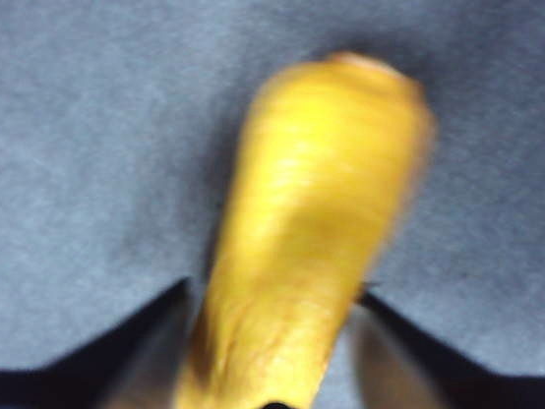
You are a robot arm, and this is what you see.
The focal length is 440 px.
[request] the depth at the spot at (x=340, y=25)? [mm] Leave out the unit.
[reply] 117
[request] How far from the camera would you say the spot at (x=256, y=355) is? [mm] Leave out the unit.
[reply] 106
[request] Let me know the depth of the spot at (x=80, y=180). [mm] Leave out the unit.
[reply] 129
